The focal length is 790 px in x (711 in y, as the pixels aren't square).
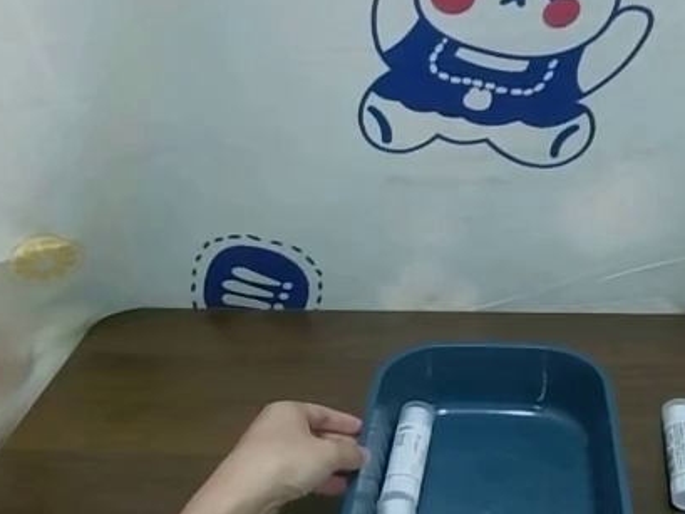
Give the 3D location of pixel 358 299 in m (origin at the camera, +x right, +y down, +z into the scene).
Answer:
(0.015, 0.045, 0.746)

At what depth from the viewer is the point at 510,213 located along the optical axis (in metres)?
0.651

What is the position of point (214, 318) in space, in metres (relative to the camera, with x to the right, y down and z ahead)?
(-0.124, 0.068, 0.780)

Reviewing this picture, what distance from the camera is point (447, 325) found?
773 millimetres

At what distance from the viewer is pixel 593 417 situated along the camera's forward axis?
53.2 cm

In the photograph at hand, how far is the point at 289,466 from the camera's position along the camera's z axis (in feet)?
1.318

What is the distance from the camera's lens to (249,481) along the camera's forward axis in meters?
0.386

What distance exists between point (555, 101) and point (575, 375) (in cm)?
22.1

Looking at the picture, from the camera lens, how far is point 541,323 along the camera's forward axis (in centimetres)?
74.7

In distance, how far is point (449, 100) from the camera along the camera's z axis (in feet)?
1.949

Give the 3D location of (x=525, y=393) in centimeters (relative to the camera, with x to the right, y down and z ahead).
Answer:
(13.1, 10.8, 54.7)

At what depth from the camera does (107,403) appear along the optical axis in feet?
2.193

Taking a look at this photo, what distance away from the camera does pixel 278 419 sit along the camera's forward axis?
17.11 inches
